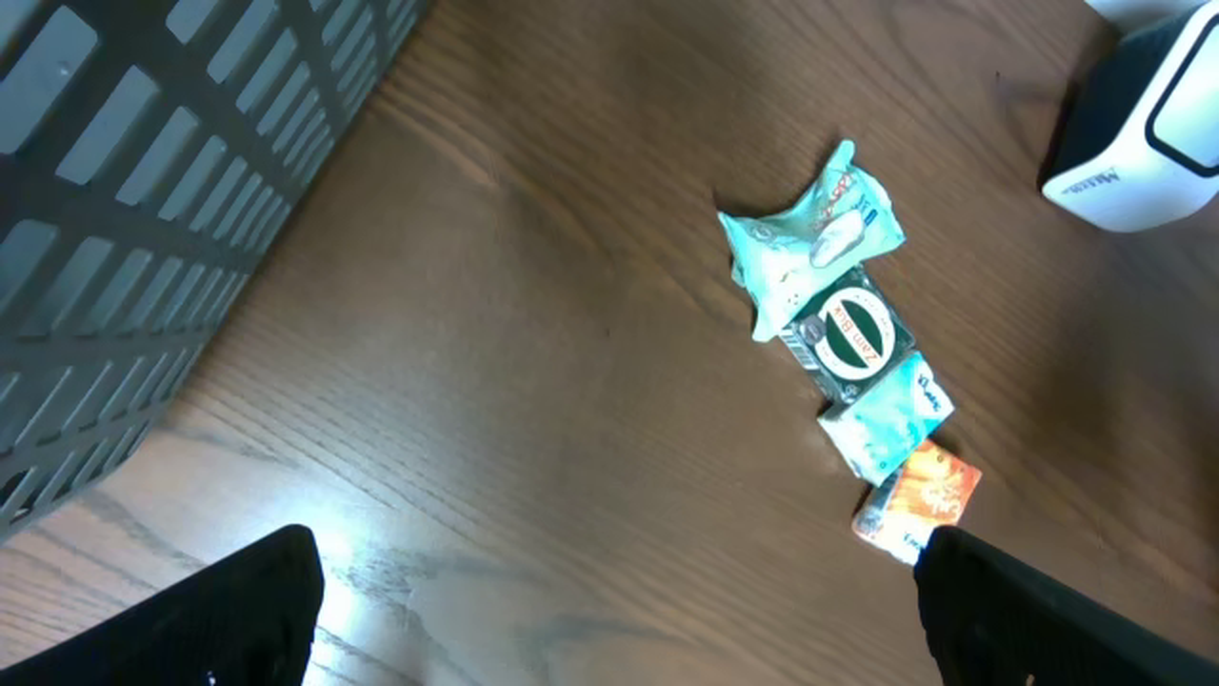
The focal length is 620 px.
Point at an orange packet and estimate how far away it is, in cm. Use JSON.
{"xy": [920, 498], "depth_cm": 38.2}
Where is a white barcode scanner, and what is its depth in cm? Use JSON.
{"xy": [1132, 178], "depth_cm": 39.2}
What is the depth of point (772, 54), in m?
0.389
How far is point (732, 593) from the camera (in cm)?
38.3
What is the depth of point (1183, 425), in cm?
47.1
